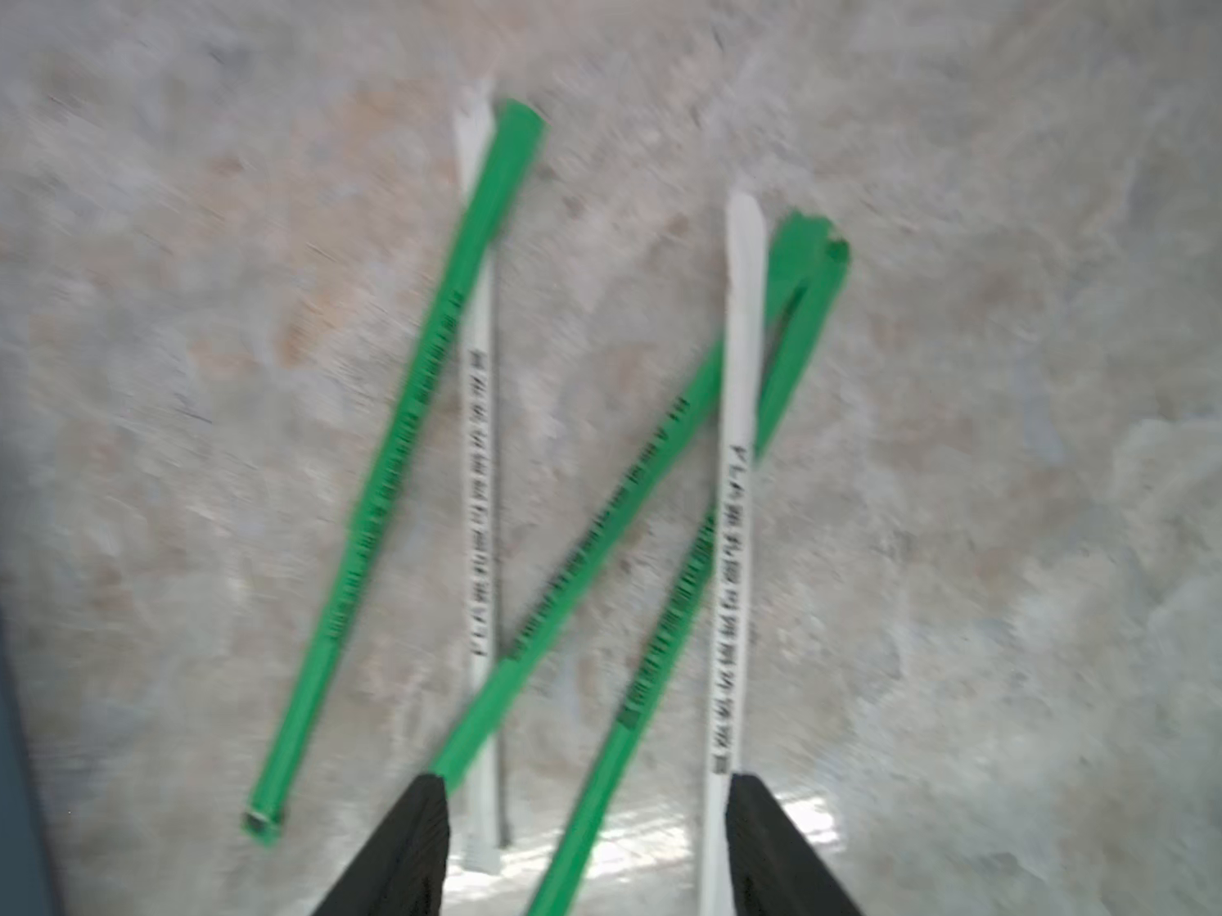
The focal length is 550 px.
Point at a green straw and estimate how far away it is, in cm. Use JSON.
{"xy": [519, 131], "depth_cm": 17.5}
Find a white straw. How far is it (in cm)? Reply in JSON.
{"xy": [748, 230], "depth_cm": 17.3}
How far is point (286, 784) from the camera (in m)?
0.183
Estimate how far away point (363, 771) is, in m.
0.184
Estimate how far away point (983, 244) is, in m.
0.167
